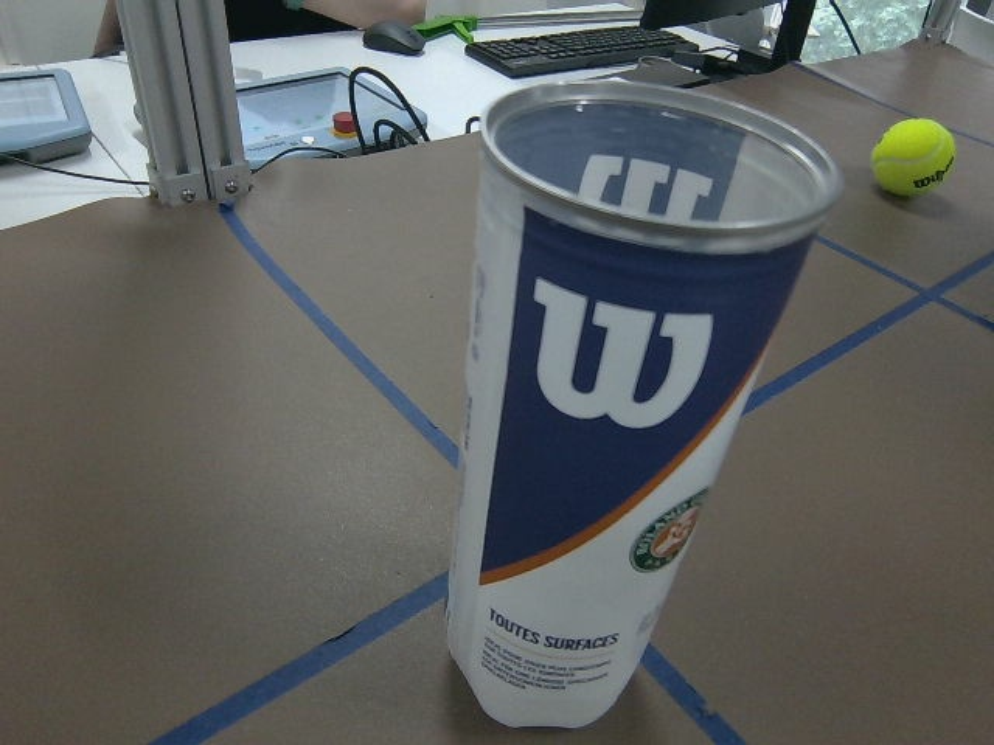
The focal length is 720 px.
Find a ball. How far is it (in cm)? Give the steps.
Position in the image: (912, 155)
Opposite edges: (882, 137), (943, 177)
Size in the image = sqrt((943 - 882)^2 + (177 - 137)^2) = 73 px
Real size ≈ 6.4 cm
Depth = focal length * real size / size in the image = 720 * 6.4 / 73 = 63.1 cm
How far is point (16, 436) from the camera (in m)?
0.35
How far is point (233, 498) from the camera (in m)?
0.34
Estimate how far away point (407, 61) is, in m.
1.16
